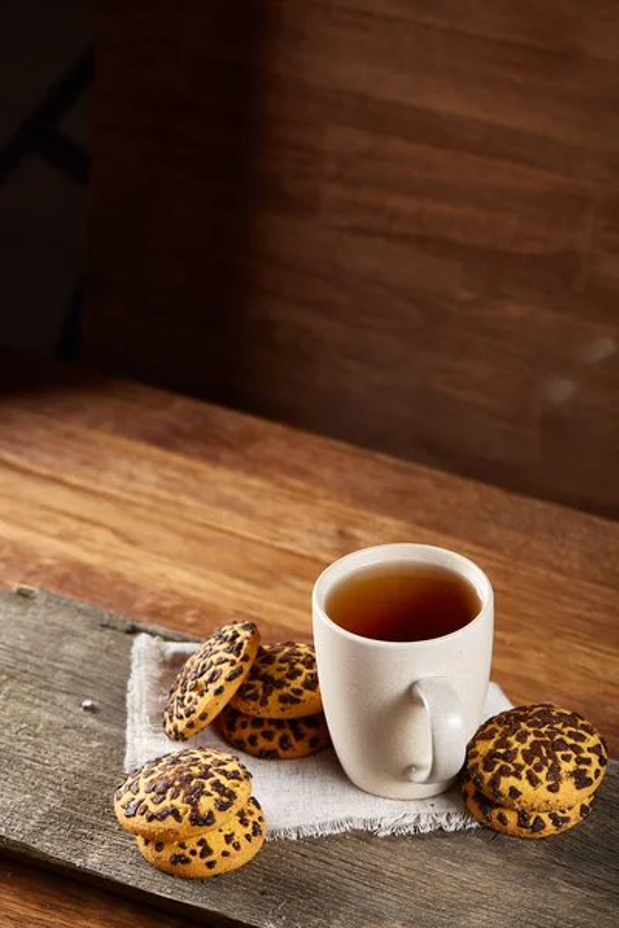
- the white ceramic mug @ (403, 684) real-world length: 0.123 m.
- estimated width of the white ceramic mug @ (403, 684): 0.079 m.
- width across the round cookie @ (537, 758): 0.067 m.
